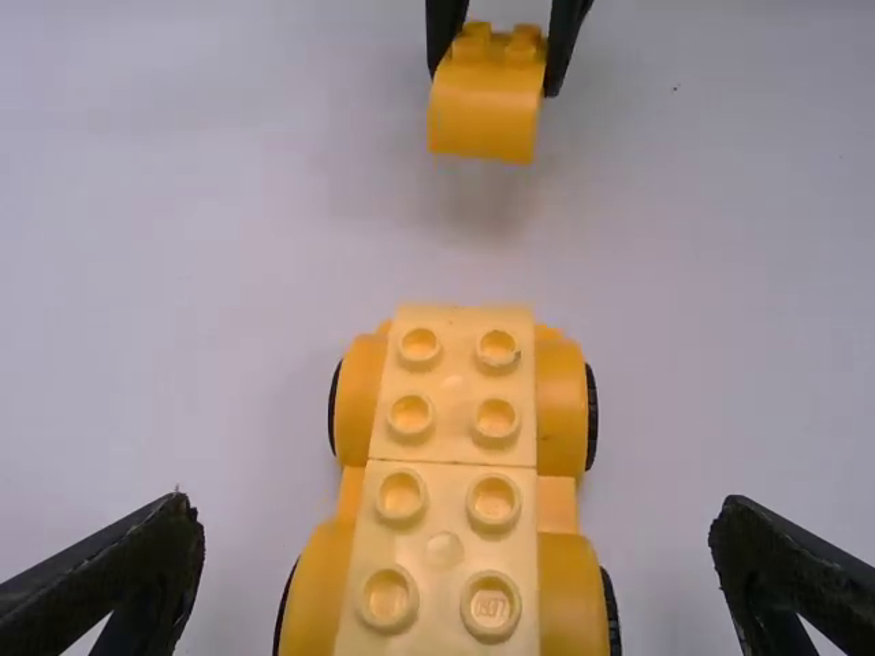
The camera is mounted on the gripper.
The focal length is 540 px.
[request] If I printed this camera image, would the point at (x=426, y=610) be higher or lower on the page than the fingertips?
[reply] lower
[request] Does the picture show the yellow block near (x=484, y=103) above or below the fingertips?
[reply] above
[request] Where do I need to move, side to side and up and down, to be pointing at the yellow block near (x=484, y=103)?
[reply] right by 0.010 m; up by 0.065 m
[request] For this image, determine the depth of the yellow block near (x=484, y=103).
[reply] 0.154 m
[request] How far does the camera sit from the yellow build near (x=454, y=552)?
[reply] 0.090 m
